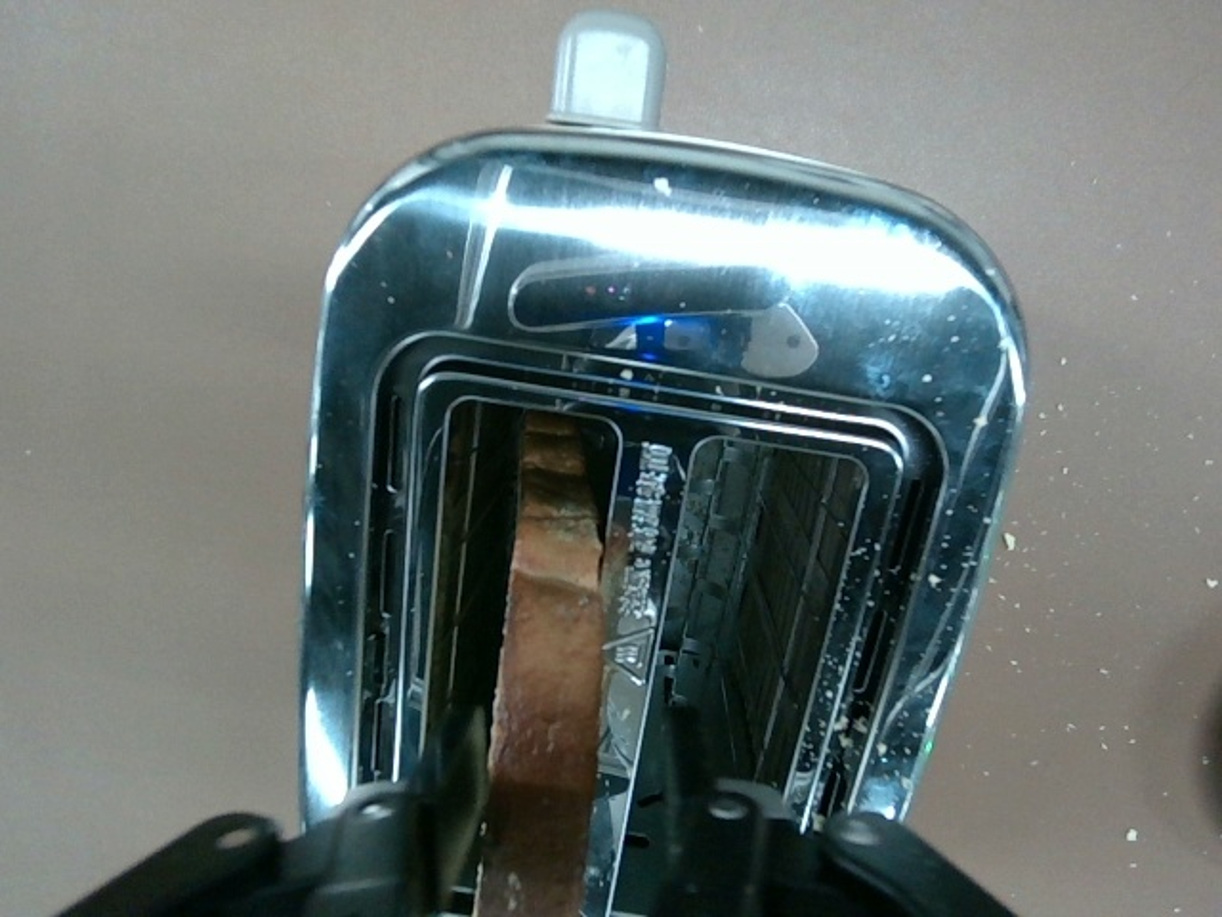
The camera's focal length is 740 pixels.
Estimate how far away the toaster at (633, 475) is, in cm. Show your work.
Real size ≈ 14.7 cm
Endpoints: (315, 374), (979, 585)
Size in pixels = √((979 − 315)² + (585 − 374)²) = 697 px
Depth = focal length × real size ÷ size in pixels = 740 × 14.7 ÷ 697 = 15.6 cm
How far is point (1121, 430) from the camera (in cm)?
32.7
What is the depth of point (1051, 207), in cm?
30.2
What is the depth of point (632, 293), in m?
0.14
